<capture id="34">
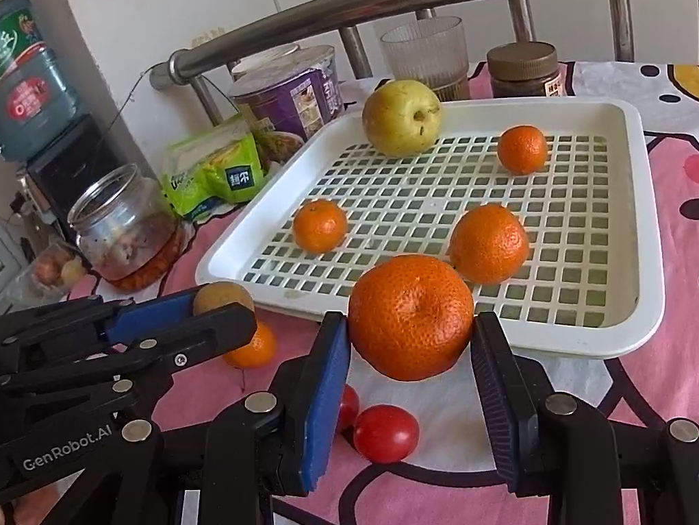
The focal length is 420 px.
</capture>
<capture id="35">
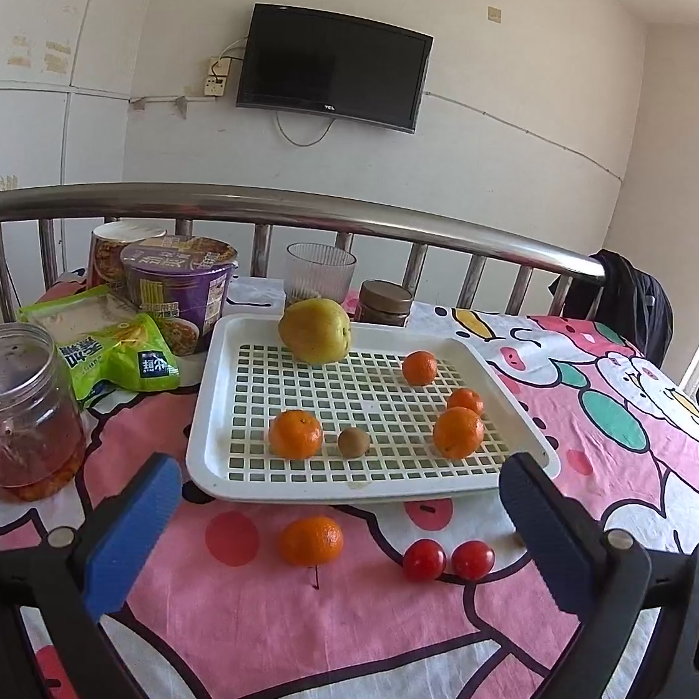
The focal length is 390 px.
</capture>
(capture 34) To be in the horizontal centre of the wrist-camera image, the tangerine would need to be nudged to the left.
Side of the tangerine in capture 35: right.
